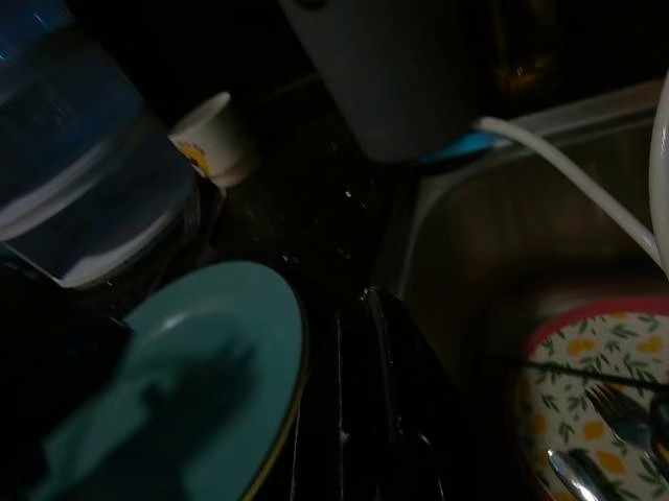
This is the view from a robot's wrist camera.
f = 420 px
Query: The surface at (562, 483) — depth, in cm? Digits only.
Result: 30.5
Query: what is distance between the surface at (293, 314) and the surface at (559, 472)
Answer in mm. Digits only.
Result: 239
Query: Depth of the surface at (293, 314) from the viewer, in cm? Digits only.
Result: 24.6
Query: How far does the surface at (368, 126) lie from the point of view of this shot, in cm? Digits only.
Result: 35.6
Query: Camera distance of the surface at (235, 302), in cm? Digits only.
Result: 29.8
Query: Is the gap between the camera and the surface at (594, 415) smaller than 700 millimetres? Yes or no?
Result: Yes
